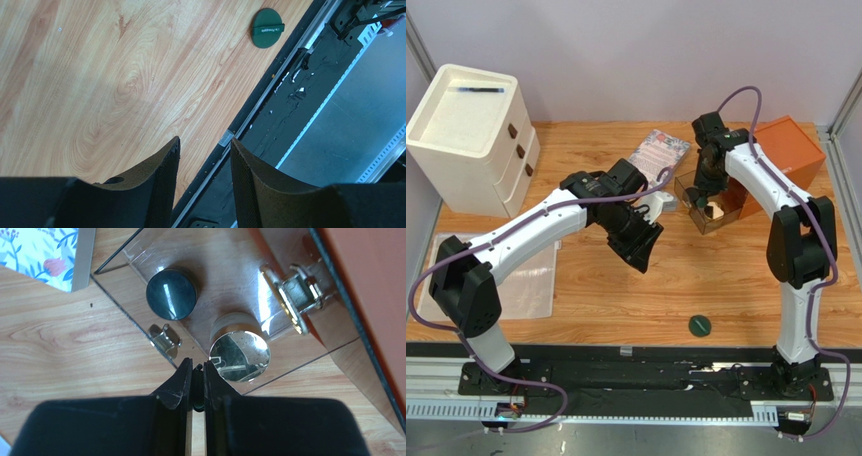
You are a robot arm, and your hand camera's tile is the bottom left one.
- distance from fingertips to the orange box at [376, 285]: 4.3 inches.
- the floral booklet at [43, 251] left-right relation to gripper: Left.
